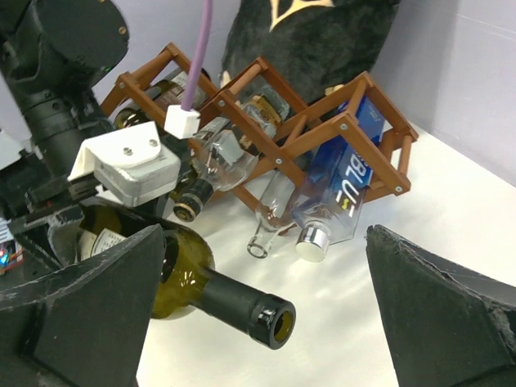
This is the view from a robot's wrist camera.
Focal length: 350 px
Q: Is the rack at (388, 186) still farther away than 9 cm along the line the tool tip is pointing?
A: yes
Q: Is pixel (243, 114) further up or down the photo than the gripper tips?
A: up
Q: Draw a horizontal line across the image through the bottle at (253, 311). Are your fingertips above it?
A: yes
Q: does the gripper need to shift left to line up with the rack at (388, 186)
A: no
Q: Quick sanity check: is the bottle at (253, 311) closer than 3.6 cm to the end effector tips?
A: no
